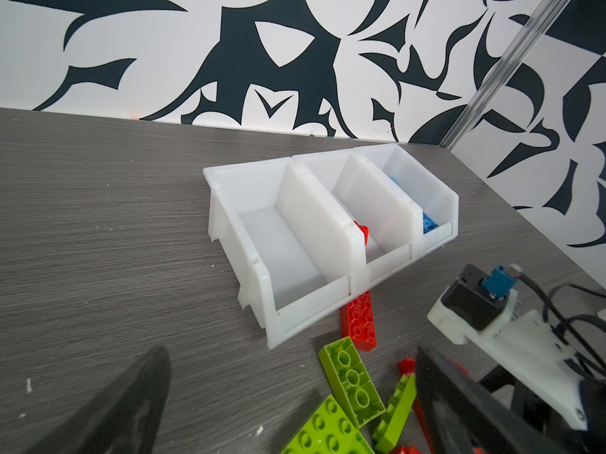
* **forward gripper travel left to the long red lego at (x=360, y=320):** 14.3 centimeters
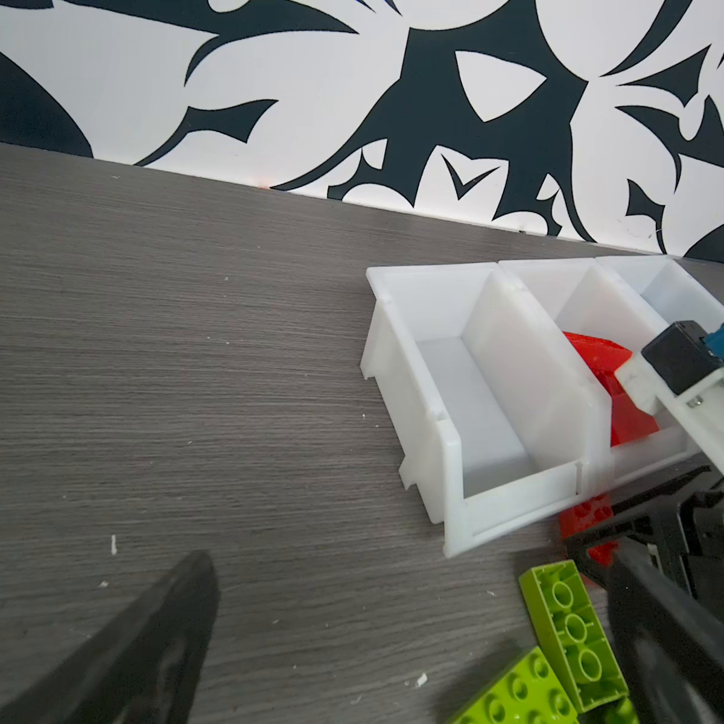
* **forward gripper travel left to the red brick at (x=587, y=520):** 13.2 centimeters
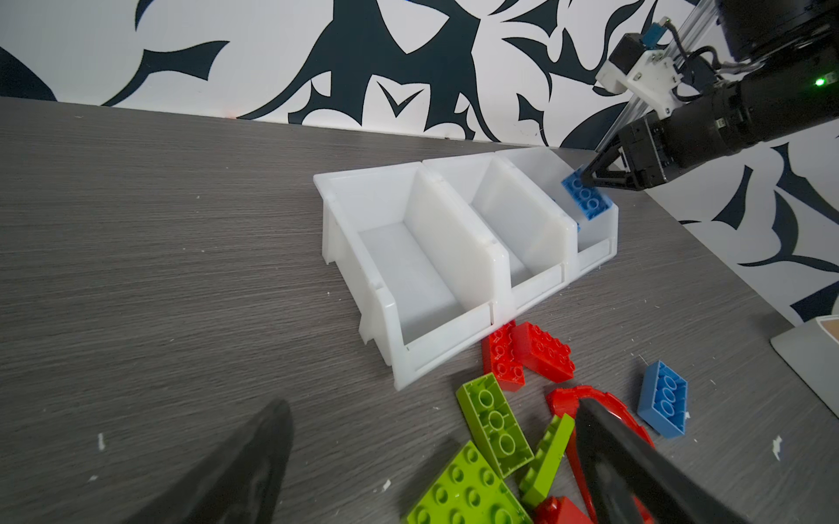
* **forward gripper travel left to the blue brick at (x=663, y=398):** 13.6 centimeters
